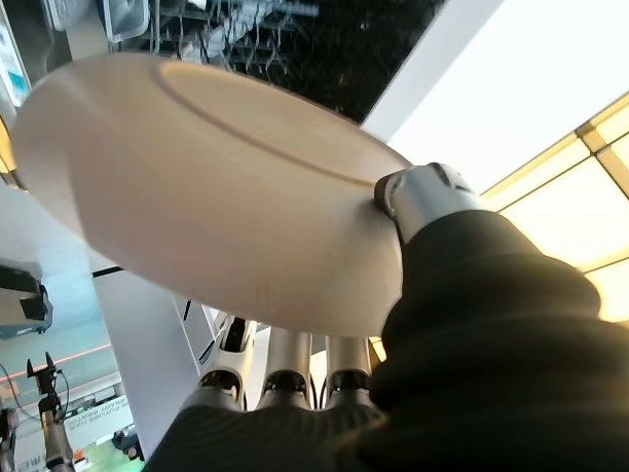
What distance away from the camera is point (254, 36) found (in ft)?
1.552

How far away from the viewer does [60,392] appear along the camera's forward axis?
4.888 feet

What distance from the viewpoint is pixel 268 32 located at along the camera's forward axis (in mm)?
475

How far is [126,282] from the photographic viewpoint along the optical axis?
2.020 metres

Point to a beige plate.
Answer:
[197,187]

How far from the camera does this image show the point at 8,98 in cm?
35.2
